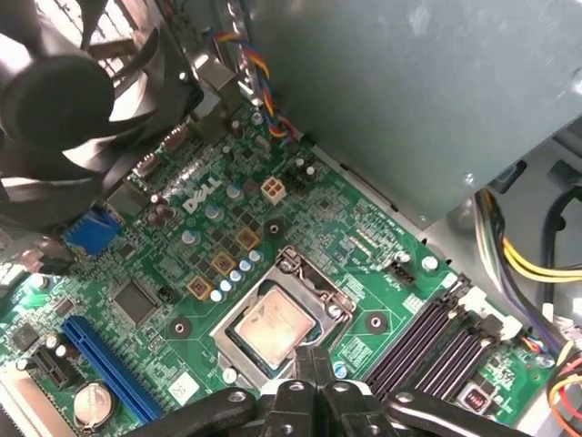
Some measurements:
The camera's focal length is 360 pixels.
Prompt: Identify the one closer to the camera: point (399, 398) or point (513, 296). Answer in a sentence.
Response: It looks like point (399, 398) is nearer.

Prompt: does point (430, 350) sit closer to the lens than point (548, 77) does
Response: No

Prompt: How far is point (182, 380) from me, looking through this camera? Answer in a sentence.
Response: It's roughly 19.1cm from the lens.

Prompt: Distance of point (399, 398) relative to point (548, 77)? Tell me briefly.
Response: Straight line: 8.7cm.

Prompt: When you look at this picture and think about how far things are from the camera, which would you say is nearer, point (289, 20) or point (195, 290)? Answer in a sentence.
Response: The closer one is point (289, 20).

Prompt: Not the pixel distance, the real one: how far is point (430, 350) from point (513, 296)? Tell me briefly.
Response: About 5.1cm, straight-line.

